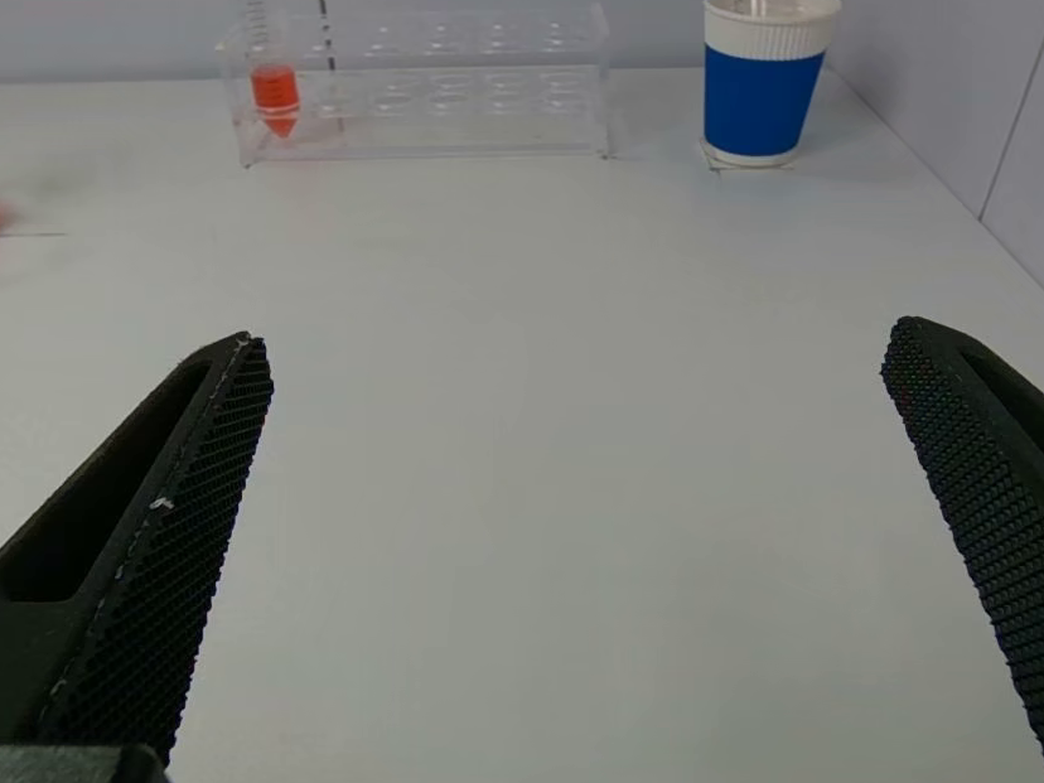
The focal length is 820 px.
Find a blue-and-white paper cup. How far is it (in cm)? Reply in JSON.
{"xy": [763, 48], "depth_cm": 45.4}
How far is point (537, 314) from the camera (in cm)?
38.8
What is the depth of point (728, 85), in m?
0.477
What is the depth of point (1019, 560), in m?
0.091
